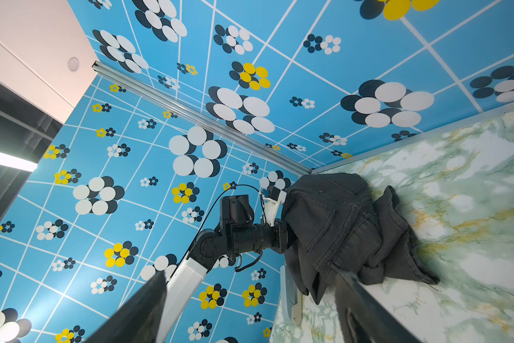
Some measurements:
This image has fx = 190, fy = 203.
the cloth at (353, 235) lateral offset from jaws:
Right: 23.5 cm
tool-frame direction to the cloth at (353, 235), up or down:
Down
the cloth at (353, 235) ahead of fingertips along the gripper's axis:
26.3 cm
